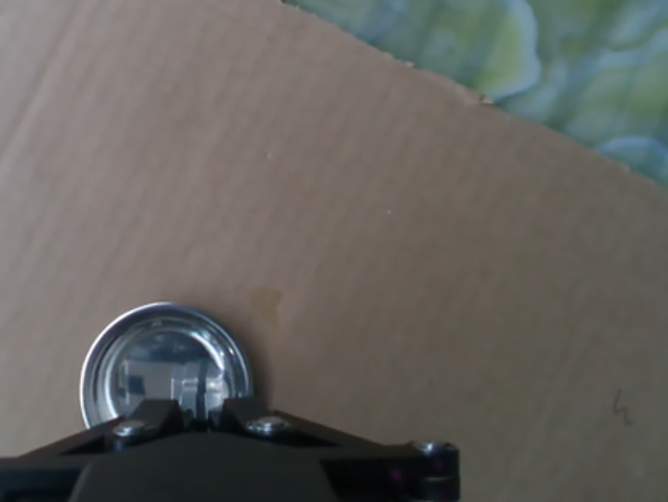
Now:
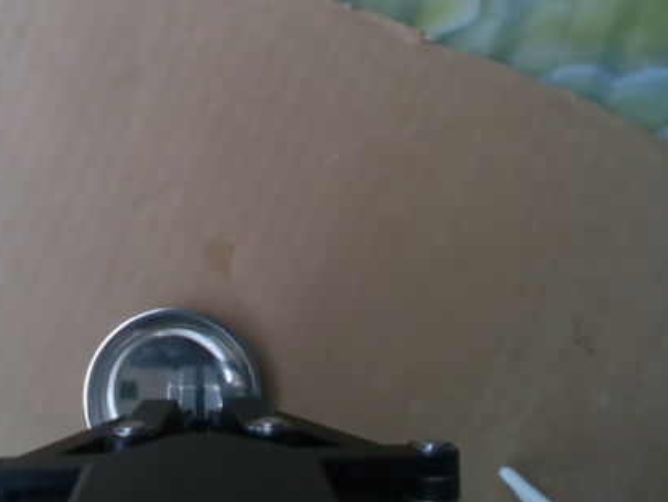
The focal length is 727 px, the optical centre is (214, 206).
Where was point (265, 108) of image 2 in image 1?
[321, 161]
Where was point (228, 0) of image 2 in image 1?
[292, 53]
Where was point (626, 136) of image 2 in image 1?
out of view
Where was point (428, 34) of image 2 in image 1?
[487, 98]
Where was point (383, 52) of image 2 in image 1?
[441, 113]
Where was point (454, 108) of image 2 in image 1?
[508, 173]
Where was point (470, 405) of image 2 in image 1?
[505, 468]
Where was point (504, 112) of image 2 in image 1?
[558, 179]
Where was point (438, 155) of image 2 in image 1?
[489, 218]
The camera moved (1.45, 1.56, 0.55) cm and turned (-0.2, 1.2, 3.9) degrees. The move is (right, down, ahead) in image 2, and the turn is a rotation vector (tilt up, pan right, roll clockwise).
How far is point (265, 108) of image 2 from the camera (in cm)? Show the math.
Match in image 1: (321, 161)
Lens distortion: small
With the camera's turn undone = (321, 161) rotated by (0.2, -1.2, -3.9) degrees = (302, 152)
Parallax in y = 152 - 108 = 44 px
Pixels from centre = 152 - 206 = -54 px
Depth = (focal length * move down - pixels from centre * move ahead) / parallax = (727 * 1.56 - (-54) * 0.55) / 44 = (1134.12 - (-29.7)) / 44 = 1163.82 / 44 = 26.5 cm
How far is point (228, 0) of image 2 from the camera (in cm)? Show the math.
Match in image 1: (292, 53)
Lens distortion: small
With the camera's turn undone = (292, 53) rotated by (0.2, -1.2, -3.9) degrees = (266, 46)
Parallax in y = 46 - 0 = 46 px
Pixels from centre = 46 - 206 = -160 px
Depth = (focal length * move down - pixels from centre * move ahead) / parallax = (727 * 1.56 - (-160) * 0.55) / 46 = (1134.12 - (-88)) / 46 = 1222.12 / 46 = 26.6 cm
